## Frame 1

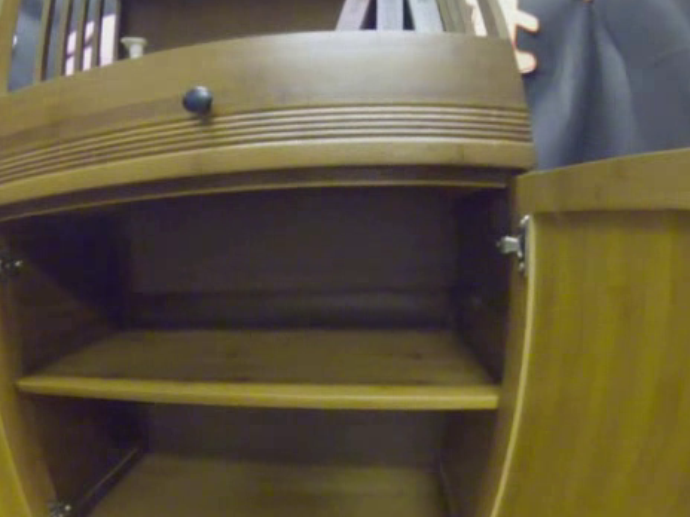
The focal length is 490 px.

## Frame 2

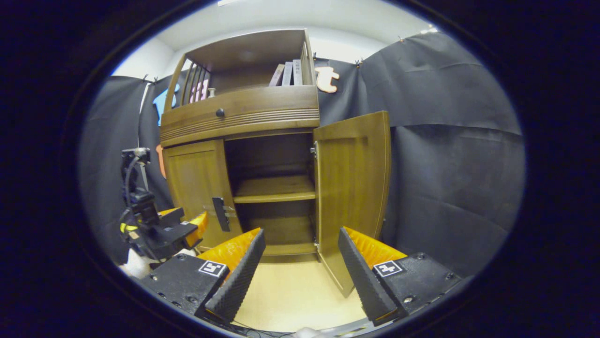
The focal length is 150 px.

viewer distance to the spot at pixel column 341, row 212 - 0.295 m
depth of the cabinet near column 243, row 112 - 0.369 m
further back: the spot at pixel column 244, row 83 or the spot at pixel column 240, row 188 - the spot at pixel column 244, row 83
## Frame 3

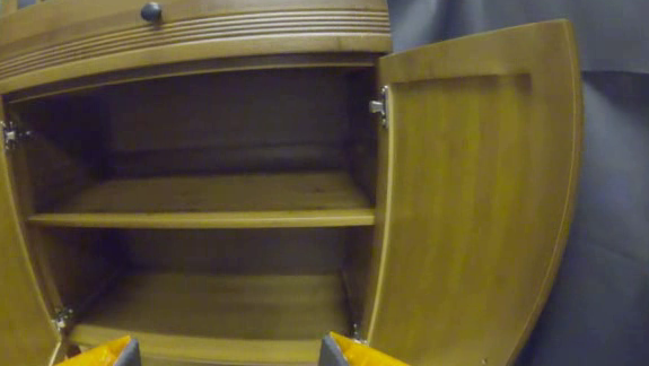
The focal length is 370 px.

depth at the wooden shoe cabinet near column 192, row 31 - 0.372 m
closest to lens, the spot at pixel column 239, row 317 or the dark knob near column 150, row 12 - the dark knob near column 150, row 12
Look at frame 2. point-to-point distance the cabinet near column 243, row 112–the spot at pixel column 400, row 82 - 0.875 m
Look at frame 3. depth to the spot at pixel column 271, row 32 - 0.385 m
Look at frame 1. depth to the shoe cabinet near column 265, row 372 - 0.508 m
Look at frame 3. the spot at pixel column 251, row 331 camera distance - 0.613 m
